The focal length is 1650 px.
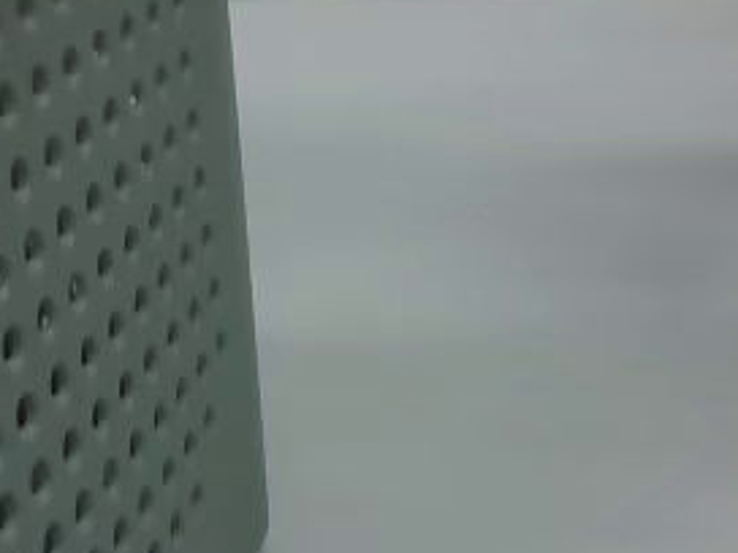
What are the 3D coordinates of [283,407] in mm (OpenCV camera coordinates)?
(-21, 32, 406)

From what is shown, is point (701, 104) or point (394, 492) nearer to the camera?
point (394, 492)

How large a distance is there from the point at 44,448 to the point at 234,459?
76mm

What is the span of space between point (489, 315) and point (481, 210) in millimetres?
84

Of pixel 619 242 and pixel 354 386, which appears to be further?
pixel 619 242

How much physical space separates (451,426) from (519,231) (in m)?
0.129

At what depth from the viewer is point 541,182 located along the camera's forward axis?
547 mm

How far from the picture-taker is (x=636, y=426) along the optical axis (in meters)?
0.381

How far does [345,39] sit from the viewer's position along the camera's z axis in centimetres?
76.3

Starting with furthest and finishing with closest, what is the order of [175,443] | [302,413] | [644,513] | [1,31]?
1. [302,413]
2. [644,513]
3. [175,443]
4. [1,31]

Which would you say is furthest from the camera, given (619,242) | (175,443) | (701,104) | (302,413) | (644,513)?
(701,104)

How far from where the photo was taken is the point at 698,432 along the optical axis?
14.77 inches

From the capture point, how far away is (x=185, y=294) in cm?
27.5

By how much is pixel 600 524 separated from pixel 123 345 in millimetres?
130

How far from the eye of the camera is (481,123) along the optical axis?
61.6 cm

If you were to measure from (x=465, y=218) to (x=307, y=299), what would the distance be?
74 mm

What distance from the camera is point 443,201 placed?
539 mm

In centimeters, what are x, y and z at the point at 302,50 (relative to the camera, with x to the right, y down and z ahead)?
(-3.0, -10.2, 75.5)

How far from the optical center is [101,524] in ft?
0.799

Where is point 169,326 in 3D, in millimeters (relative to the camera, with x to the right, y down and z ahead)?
(-32, 8, 268)

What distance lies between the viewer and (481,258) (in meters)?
0.489

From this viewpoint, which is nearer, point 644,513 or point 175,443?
point 175,443

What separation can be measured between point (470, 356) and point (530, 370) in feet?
0.057
